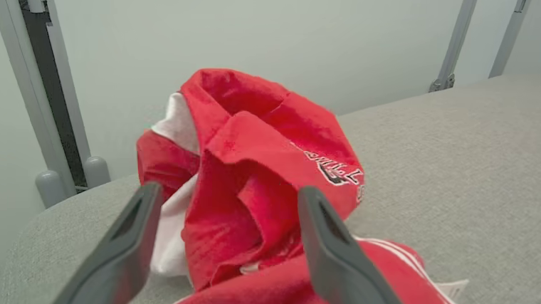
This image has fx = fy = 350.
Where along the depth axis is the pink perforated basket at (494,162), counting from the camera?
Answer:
Pink perforated basket not found
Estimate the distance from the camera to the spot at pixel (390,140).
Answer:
Approximately 42.8 cm
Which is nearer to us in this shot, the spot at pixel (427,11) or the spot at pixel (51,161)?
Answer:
The spot at pixel (51,161)
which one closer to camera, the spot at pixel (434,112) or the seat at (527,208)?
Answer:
The seat at (527,208)
